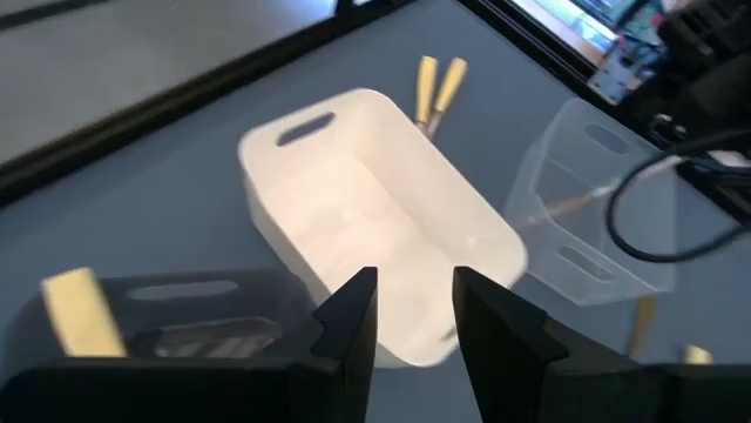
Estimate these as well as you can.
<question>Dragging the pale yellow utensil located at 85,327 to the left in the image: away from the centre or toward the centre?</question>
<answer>Away from the centre.</answer>
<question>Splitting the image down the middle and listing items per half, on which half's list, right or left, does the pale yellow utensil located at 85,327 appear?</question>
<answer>Left.</answer>
